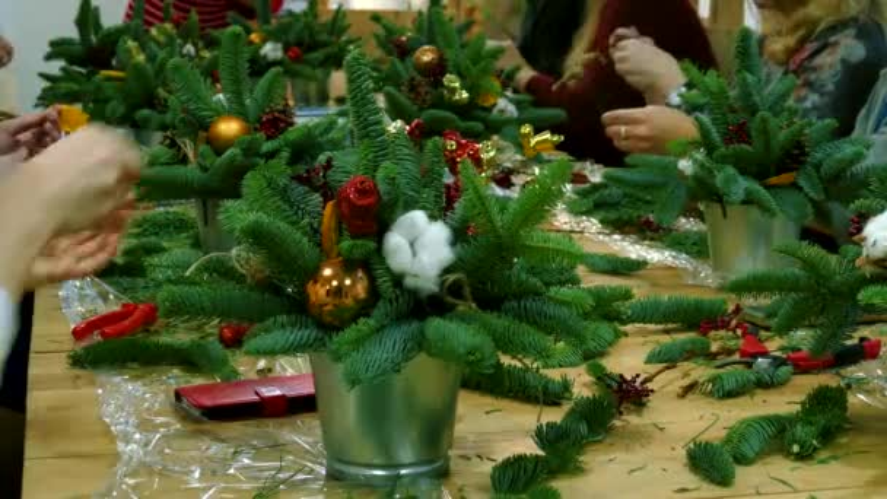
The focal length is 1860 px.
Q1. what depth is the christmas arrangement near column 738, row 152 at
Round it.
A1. 232 cm.

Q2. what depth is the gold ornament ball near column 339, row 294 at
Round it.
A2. 164 cm.

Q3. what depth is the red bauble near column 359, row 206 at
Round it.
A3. 164 cm.

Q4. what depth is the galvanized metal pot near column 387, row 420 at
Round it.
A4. 168 cm.

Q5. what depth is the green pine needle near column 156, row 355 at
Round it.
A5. 204 cm.

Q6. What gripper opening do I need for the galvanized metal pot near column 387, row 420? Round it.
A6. 12 cm.

